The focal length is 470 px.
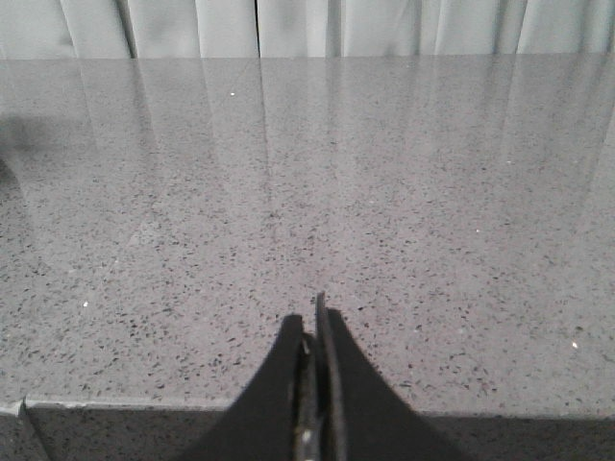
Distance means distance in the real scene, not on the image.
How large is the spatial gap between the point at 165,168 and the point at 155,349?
0.652 feet

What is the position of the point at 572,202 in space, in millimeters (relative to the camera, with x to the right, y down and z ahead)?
(178, -11, 317)

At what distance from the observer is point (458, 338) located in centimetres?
21.2

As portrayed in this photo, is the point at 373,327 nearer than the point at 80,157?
Yes

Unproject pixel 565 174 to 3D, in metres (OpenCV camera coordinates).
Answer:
(0.193, -0.033, 0.354)

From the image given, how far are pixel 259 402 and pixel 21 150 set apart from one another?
1.394 ft

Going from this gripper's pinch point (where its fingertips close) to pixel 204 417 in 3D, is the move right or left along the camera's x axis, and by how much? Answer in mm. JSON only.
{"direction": "left", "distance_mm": 42}

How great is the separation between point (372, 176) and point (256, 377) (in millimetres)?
287

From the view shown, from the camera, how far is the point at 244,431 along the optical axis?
6.8 centimetres

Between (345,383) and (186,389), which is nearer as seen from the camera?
(345,383)

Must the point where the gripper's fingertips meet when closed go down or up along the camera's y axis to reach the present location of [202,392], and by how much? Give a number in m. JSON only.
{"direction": "down", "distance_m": 0.037}

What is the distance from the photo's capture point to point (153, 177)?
0.36 m

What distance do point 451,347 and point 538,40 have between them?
0.66 meters

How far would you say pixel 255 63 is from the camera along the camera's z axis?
694 millimetres

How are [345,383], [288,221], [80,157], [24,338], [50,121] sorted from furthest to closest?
[50,121] > [80,157] > [288,221] > [24,338] > [345,383]

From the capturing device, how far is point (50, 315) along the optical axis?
0.23 m

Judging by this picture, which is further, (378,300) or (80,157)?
(80,157)

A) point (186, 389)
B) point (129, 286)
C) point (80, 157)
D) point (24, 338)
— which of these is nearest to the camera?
point (186, 389)

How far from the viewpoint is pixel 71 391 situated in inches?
7.51

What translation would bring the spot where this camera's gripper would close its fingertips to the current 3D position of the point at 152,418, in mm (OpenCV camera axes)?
(-62, 46, 70)

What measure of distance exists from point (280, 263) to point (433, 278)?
0.272ft

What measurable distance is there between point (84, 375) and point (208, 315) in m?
0.06

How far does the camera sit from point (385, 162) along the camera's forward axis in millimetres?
379

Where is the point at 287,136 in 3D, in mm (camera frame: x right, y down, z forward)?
(-15, -76, 434)

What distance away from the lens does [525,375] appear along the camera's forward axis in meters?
0.19

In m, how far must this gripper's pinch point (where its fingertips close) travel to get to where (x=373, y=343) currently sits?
0.10

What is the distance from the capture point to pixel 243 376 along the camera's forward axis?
19.6 centimetres
